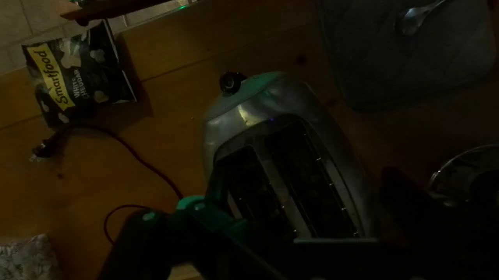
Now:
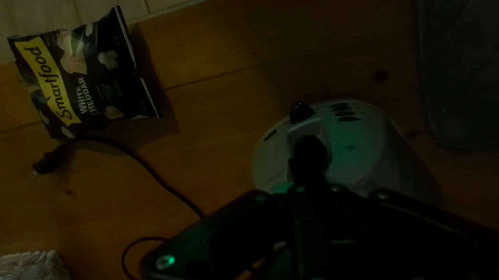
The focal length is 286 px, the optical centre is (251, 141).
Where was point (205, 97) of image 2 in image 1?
[173, 85]
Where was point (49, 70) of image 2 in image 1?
[51, 67]
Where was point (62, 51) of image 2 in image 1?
[62, 53]
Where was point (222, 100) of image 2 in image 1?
[186, 87]
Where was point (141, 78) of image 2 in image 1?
[122, 71]
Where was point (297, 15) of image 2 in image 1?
[237, 20]
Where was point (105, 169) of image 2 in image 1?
[92, 152]
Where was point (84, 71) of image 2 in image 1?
[79, 65]
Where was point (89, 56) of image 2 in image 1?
[83, 53]
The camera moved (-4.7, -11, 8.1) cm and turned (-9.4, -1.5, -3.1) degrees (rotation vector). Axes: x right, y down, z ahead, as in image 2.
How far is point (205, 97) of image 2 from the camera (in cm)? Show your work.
Match in image 1: (173, 85)
Lens distortion: small
Corrected for the turn = (173, 85) rotated by (9.4, 1.5, 3.1) degrees = (182, 31)
Parallax in y = 31 - 97 = -66 px
Pixels from centre = 31 - 141 = -110 px
Depth = (focal length * move down - pixels from centre * move ahead) / parallax = (286 * (-11) - (-110) * 8.1) / (-66) = (-3146 - (-891)) / (-66) = -2255 / (-66) = 34.2 cm
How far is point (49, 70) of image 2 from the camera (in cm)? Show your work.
Match in image 1: (51, 67)
Lens distortion: small
Corrected for the turn = (51, 67) rotated by (9.4, 1.5, 3.1) degrees = (56, 5)
Parallax in y = 5 - 70 = -65 px
Pixels from centre = 5 - 141 = -136 px
Depth = (focal length * move down - pixels from centre * move ahead) / parallax = (286 * (-11) - (-136) * 8.1) / (-65) = (-3146 - (-1101.6)) / (-65) = -2044.4 / (-65) = 31.5 cm
